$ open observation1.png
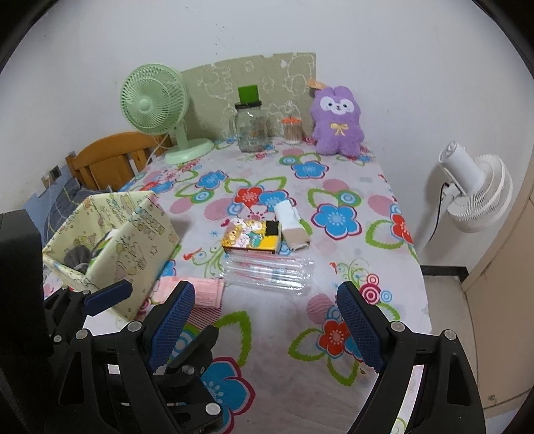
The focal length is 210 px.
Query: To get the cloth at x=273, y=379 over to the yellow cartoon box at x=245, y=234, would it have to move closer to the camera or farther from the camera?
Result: farther
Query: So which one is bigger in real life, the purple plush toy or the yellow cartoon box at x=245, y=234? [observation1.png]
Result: the purple plush toy
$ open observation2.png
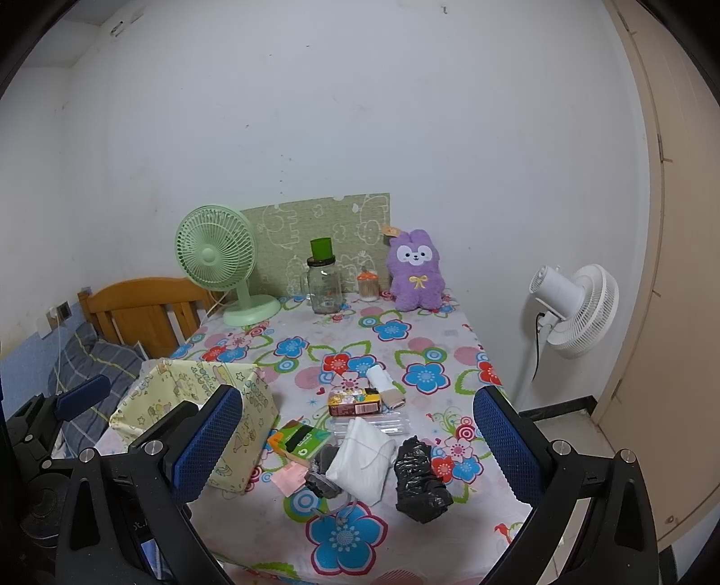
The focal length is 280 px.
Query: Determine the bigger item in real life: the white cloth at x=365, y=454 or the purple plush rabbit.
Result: the purple plush rabbit
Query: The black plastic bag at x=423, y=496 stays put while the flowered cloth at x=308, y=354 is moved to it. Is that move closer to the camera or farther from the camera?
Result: closer
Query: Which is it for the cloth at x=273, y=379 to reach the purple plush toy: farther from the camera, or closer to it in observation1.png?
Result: farther
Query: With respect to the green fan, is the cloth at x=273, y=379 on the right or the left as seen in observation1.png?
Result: right
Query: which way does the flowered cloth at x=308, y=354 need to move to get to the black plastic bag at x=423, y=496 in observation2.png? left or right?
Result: right
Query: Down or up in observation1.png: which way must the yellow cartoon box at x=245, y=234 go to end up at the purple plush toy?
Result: up
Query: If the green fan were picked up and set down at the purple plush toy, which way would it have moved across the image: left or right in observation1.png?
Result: right
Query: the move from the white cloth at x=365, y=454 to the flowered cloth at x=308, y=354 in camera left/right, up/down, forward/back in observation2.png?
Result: 10.5cm to the left, 6.6cm up, 26.8cm forward
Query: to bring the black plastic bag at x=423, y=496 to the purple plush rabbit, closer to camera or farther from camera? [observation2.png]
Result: farther
